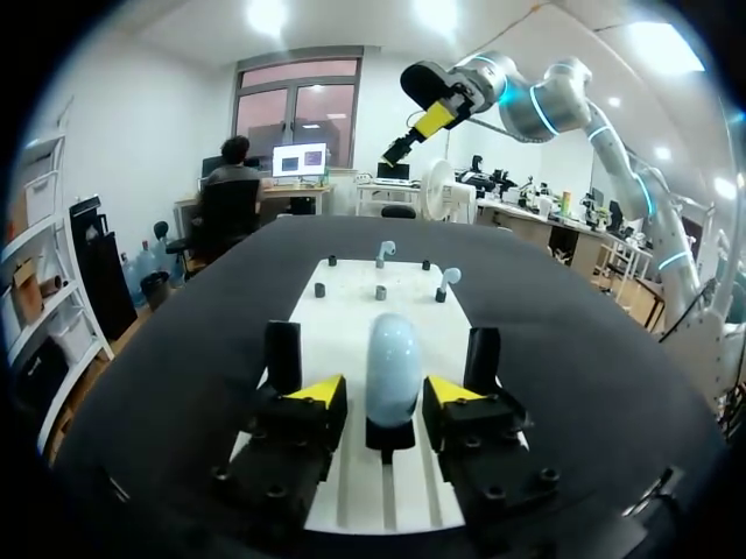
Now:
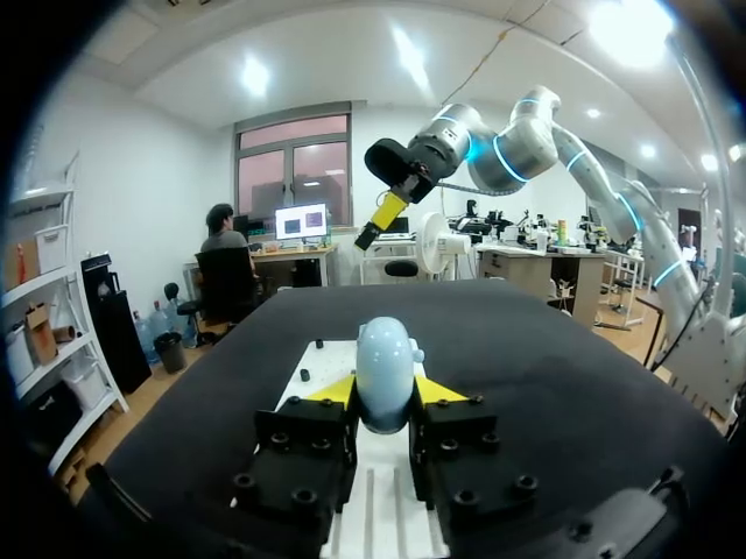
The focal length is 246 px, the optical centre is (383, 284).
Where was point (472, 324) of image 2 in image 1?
[490, 262]
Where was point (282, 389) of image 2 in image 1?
[291, 307]
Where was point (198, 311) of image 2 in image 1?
[187, 250]
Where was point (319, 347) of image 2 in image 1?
[332, 265]
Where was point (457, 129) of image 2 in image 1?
[496, 71]
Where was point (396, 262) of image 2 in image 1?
[394, 207]
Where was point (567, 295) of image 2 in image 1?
[563, 264]
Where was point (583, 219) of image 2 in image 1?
[587, 196]
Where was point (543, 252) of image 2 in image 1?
[545, 218]
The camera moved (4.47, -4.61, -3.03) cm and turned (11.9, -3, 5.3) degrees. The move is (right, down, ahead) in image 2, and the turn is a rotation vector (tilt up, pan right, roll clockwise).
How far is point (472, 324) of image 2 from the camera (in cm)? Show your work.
Same point in image 1: (490, 262)
Lens distortion: too large to triangulate
Depth by eye ≈ 40.9 cm
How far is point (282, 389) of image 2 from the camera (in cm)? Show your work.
Same point in image 1: (291, 307)
Lens distortion: too large to triangulate
Depth by eye ≈ 25.0 cm
